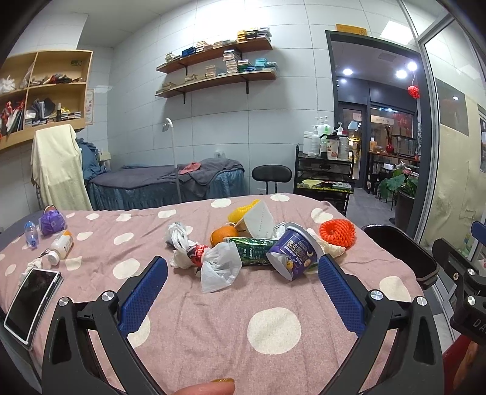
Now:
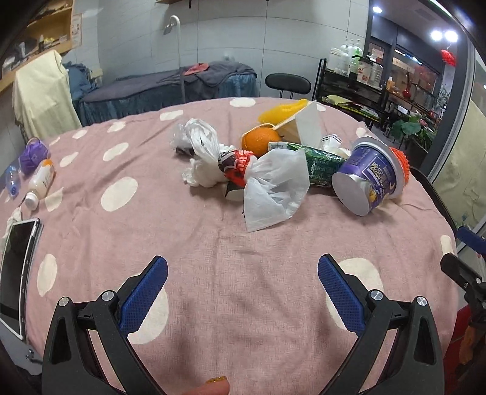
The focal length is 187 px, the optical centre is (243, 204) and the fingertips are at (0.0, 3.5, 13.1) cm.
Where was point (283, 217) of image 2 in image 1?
[224, 284]
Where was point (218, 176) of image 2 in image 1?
[189, 261]
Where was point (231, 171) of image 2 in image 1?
[193, 258]
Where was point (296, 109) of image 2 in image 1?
[247, 210]
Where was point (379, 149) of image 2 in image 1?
[296, 229]
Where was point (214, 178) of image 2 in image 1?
[188, 263]
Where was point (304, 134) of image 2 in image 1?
[253, 228]
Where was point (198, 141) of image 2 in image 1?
[176, 238]
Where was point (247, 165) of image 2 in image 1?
[202, 254]
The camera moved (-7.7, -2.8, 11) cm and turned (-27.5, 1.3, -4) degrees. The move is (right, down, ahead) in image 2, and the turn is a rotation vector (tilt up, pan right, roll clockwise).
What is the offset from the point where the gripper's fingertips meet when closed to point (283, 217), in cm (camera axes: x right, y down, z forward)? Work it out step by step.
In image 1: (224, 284)
Lens distortion: small
With the camera's turn undone = (224, 284) rotated by (27.5, -1.3, 4) degrees = (219, 188)
Parallax in x = 219 - 283 = -64 px
Pixels from centre = 219 - 243 = -24 px
Depth = (focal length × move right - pixels from centre × move ahead) / parallax = (187 × (-7.7) - (-24) × 11) / (-64) = (-1439.9 - (-264)) / (-64) = -1175.9 / (-64) = 18.4 cm
Right of the camera = (x - centre x) × depth / focal length = (283 - 243) × 18.4 / 187 = 3.9 cm
Down from the camera = (y - centre y) × depth / focal length = (217 - 204) × 18.4 / 187 = 1.3 cm
From the fingertips = (right, down, depth) - fingertips = (3.9, 1.3, 18.4) - (0.0, 3.5, 13.1) = (3.9, -2.2, 5.3) cm
Between the fingers? no
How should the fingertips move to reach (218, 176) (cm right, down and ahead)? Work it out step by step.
In image 1: (189, 261)
Lens distortion: too large to triangulate
Depth ≈ 20.1 cm
Right of the camera = (x - centre x) × depth / focal length = (218 - 243) × 20.1 / 187 = -2.7 cm
Down from the camera = (y - centre y) × depth / focal length = (176 - 204) × 20.1 / 187 = -3.0 cm
From the fingertips = (right, down, depth) - fingertips = (-2.7, -3.0, 20.1) - (0.0, 3.5, 13.1) = (-2.7, -6.5, 7.0) cm
Between the fingers? no
